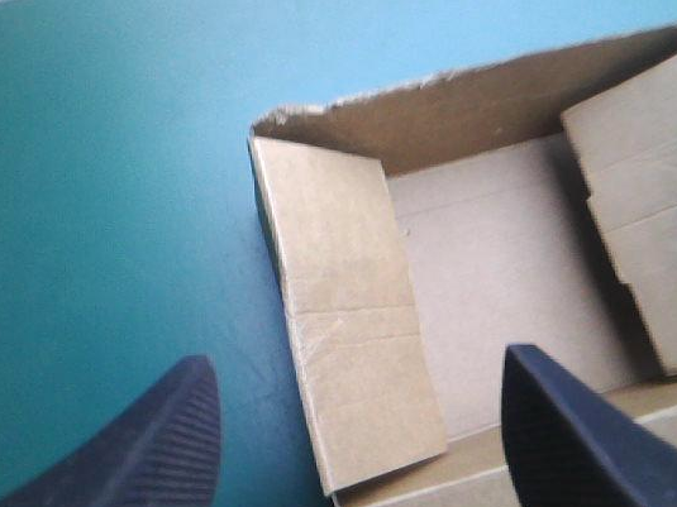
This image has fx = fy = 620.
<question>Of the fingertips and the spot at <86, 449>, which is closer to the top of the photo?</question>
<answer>the fingertips</answer>
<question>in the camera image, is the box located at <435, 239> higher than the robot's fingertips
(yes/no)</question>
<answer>yes</answer>
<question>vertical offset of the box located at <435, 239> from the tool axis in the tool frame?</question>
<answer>0.087 metres down</answer>
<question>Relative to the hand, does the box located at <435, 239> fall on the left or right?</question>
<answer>right</answer>
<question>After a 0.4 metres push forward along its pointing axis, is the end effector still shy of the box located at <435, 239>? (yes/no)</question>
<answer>no</answer>
